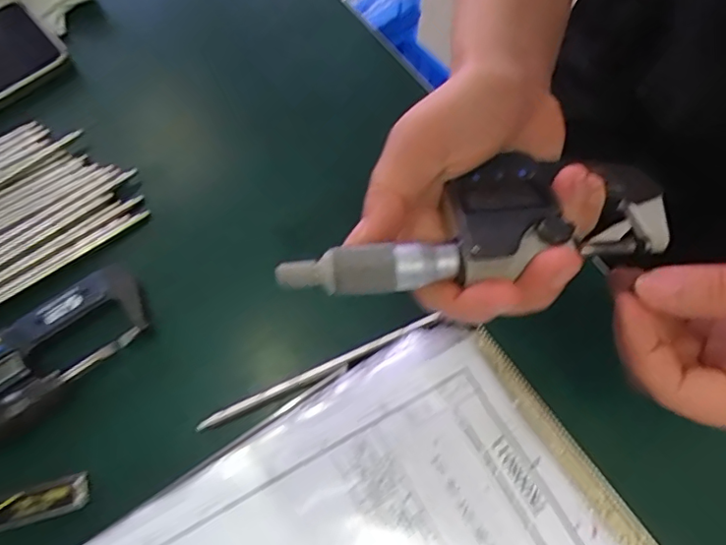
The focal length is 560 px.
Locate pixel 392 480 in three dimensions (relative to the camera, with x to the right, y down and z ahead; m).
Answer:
(0.011, 0.081, 0.219)

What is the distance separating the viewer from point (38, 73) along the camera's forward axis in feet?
1.292

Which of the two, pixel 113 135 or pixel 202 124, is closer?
pixel 113 135

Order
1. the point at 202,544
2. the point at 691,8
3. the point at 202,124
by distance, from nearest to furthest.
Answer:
the point at 202,544, the point at 691,8, the point at 202,124

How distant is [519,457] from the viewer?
22.4cm

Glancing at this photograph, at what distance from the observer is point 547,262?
20.8 cm

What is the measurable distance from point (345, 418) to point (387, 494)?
0.108ft

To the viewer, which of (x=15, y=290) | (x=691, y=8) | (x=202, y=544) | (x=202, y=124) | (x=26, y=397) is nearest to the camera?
(x=202, y=544)

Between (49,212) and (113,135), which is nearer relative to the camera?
(49,212)

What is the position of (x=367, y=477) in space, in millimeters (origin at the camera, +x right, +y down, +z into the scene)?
(2, 80, 219)

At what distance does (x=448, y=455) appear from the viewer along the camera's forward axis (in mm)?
223

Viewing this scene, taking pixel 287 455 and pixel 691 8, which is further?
pixel 691 8

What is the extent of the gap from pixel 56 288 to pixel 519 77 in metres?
0.285

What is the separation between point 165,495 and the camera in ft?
0.709

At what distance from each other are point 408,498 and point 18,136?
0.346 metres

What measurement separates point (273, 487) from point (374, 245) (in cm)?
10.0

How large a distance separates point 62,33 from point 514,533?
440 mm

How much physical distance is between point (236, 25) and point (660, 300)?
37.5cm

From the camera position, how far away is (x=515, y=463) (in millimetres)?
223

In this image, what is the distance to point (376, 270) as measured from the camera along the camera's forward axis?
210 mm

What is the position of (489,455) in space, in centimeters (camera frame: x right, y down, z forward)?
(5.0, 7.3, 22.4)

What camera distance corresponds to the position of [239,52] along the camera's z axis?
1.488ft

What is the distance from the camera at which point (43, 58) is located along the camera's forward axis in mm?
393
